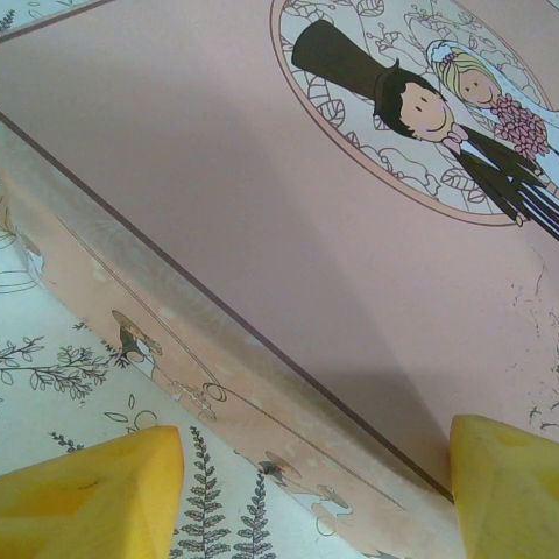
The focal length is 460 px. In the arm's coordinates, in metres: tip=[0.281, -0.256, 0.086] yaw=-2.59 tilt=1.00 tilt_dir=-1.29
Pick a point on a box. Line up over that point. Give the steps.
Box: pixel (355, 221)
Going straight down, the gripper lands at: (313, 446)
Offset right in the picture ≈ 0.009 m
Offset up in the picture ≈ 0.052 m
Picture right, in the arm's axes = (cos(yaw), sin(yaw)) = (cos(-2.59), sin(-2.59)) = (-0.852, -0.524)
Picture up, in the arm's axes = (-sin(yaw), cos(yaw)) = (0.524, -0.852)
Move = offset right × picture right + offset up × picture up = 0.009 × (-0.852, -0.524) + 0.052 × (0.524, -0.852) = (0.020, -0.049) m
Target = tip + move = (0.281, -0.256) + (0.020, -0.049) = (0.301, -0.305) m
Distance to move = √(0.020² + (-0.049)²) = 0.053 m
Lined up to begin with (within 0.02 m)? 0.053 ≥ 0.02, so no
